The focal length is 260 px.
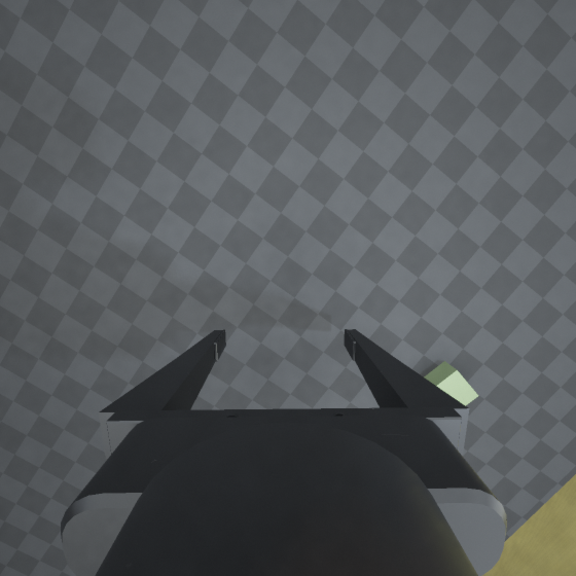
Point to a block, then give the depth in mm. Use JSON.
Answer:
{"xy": [452, 383], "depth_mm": 194}

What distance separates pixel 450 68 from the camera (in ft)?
0.557

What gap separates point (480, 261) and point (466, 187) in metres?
0.055

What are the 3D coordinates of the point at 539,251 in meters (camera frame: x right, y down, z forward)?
(0.187, -0.027, 0.192)

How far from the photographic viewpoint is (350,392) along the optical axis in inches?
8.27

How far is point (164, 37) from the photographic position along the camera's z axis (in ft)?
0.539

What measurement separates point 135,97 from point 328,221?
15.2 cm

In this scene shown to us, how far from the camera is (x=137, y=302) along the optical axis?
0.194 meters

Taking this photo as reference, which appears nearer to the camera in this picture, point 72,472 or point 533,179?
point 533,179

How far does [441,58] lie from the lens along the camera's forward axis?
169 mm

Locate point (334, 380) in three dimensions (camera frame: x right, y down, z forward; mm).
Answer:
(38, 74, 208)

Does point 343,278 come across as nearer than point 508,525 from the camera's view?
Yes

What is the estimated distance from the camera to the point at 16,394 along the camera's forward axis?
206 millimetres

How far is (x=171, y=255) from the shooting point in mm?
188

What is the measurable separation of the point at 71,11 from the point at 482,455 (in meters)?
0.442

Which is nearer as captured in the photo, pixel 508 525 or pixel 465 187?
pixel 465 187

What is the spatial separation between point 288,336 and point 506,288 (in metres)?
0.170

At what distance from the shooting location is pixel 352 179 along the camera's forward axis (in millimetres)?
181
